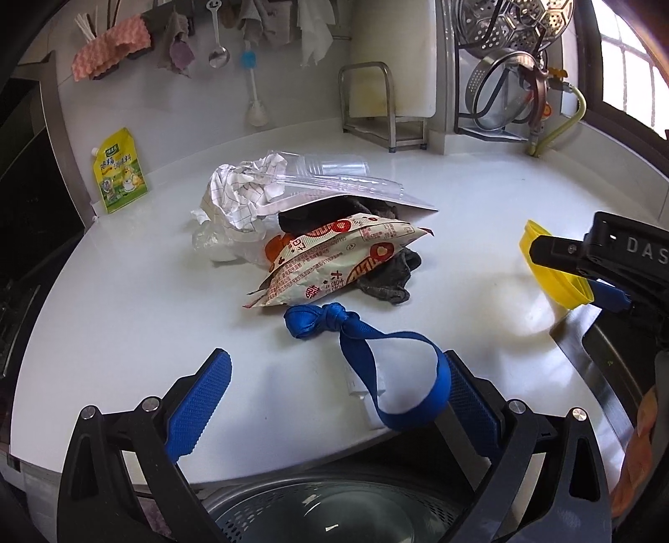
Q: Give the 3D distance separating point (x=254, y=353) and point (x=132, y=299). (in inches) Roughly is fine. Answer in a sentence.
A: A straight line from point (x=254, y=353) to point (x=132, y=299) would be 6 in long.
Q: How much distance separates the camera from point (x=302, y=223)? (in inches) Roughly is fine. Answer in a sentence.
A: From where the picture was taken, point (x=302, y=223) is about 7 in away.
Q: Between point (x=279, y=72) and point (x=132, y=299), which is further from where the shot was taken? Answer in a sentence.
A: Of point (x=132, y=299) and point (x=279, y=72), the more remote from the camera is point (x=279, y=72).
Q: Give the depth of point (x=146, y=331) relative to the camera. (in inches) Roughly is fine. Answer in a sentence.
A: The camera is separated from point (x=146, y=331) by 6 in.
